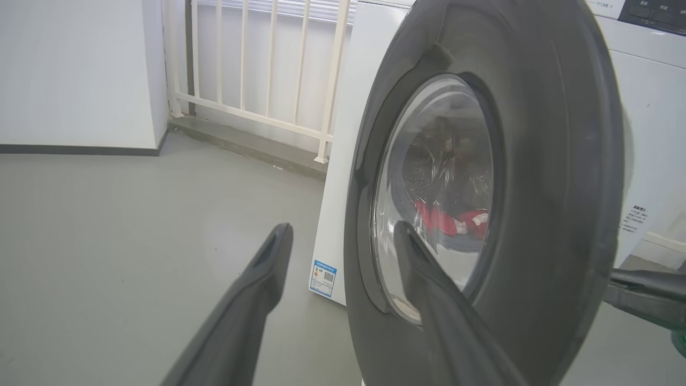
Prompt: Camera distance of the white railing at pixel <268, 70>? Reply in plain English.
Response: It's about 1.37 m away.

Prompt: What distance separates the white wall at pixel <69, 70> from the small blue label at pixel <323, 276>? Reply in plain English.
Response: 1.53 m or so.

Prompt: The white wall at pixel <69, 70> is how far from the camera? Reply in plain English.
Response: The white wall at pixel <69, 70> sits about 1.15 m away.

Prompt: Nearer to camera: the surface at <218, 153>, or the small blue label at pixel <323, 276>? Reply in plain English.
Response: The small blue label at pixel <323, 276>, by the look of it.

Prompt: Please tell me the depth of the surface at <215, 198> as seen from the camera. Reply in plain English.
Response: Roughly 1.14 m.

